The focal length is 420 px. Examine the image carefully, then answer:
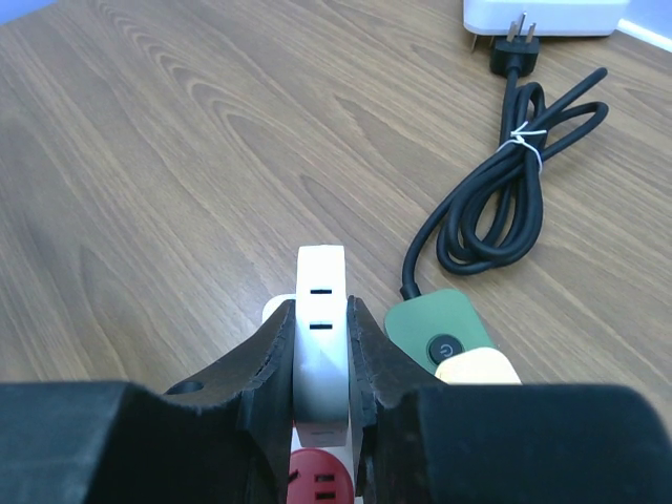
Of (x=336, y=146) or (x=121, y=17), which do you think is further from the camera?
(x=121, y=17)

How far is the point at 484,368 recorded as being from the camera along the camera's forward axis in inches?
5.47

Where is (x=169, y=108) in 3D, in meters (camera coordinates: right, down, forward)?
(-0.141, -0.123, 0.346)

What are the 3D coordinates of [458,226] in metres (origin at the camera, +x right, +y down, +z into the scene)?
(0.067, -0.016, 0.230)

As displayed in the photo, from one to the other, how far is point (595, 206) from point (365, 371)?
0.243 m

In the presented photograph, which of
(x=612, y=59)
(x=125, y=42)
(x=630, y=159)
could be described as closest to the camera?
(x=630, y=159)

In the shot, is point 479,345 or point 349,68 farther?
point 349,68

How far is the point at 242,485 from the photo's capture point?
0.070 meters

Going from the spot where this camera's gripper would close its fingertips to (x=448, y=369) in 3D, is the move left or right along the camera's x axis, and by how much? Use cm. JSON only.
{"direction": "right", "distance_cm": 4.3}

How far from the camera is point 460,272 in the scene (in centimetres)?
23.2

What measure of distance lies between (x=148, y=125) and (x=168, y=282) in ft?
0.510

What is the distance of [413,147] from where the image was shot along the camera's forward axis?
0.301 metres

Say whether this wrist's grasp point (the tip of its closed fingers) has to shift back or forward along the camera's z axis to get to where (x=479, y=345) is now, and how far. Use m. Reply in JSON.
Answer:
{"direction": "forward", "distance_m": 0.044}

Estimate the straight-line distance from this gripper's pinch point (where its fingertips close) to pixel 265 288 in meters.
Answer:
0.108

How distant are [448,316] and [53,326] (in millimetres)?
232

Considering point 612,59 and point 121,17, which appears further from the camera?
point 121,17

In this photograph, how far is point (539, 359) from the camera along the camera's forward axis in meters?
0.215

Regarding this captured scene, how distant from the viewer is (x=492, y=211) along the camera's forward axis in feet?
0.872

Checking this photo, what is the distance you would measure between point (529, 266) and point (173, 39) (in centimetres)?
38.3

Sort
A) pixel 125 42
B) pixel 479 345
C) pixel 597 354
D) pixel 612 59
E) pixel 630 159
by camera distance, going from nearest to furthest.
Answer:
pixel 479 345 → pixel 597 354 → pixel 630 159 → pixel 612 59 → pixel 125 42

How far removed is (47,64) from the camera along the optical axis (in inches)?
15.61

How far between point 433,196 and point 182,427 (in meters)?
0.251

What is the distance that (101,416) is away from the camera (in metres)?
0.035

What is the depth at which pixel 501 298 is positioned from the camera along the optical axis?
235mm

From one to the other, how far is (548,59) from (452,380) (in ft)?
1.051

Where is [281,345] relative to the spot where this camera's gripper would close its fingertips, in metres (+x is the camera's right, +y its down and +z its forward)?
(-0.009, 0.004, -0.043)

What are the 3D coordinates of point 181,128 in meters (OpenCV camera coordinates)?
(-0.126, -0.102, 0.332)
